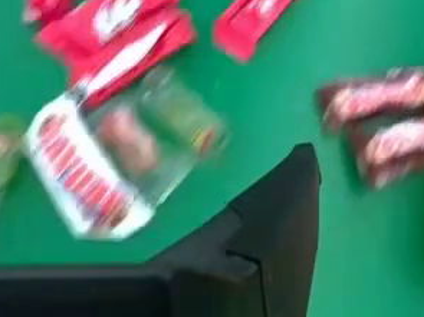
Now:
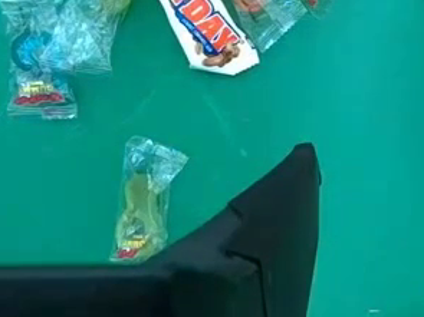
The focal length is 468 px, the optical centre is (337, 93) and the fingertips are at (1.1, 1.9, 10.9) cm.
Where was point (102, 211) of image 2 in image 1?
out of view
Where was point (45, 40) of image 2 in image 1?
out of view
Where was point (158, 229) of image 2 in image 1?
out of view
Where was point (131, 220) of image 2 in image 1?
out of view
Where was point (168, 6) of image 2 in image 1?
[52, 176]
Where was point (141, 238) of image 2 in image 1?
out of view
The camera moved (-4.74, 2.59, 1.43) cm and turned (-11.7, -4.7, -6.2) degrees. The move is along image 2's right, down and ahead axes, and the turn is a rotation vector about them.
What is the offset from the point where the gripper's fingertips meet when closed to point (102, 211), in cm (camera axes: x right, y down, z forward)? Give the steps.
Same point in image 1: out of view, so can't triangulate
Depth ≈ 27.0 cm
Right of the camera ≈ -13.7 cm
Down from the camera ≈ 6.9 cm
From the fingertips = (right, down, depth) - fingertips = (-13.7, 6.9, 27.0) - (1.1, 1.9, 10.9) = (-14.8, 5.0, 16.1) cm
Between the fingers? no
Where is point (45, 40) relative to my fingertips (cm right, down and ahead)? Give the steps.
Same point in image 1: out of view, so can't triangulate
Depth ≈ 26.6 cm
Right of the camera ≈ -16.8 cm
Down from the camera ≈ -3.0 cm
From the fingertips = (right, down, depth) - fingertips = (-16.8, -3.0, 26.6) - (1.1, 1.9, 10.9) = (-17.9, -4.9, 15.7) cm
Between the fingers? no
